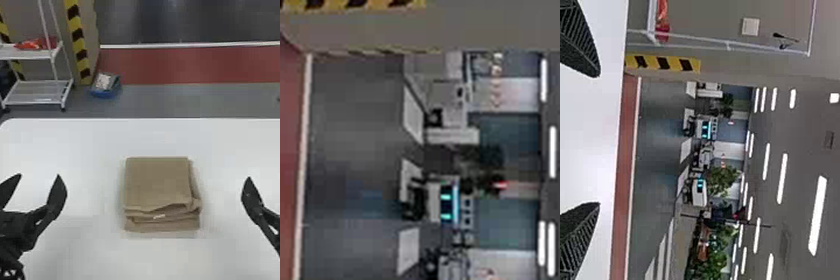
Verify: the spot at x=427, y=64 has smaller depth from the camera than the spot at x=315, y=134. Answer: Nope
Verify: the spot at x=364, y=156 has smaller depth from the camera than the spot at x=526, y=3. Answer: Nope
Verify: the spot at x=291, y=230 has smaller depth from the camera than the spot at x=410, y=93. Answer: Yep
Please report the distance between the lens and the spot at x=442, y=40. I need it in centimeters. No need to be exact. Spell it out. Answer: Two hundred seventy-two centimetres
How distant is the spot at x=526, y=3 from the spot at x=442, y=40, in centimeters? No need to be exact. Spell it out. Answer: Fifty-nine centimetres
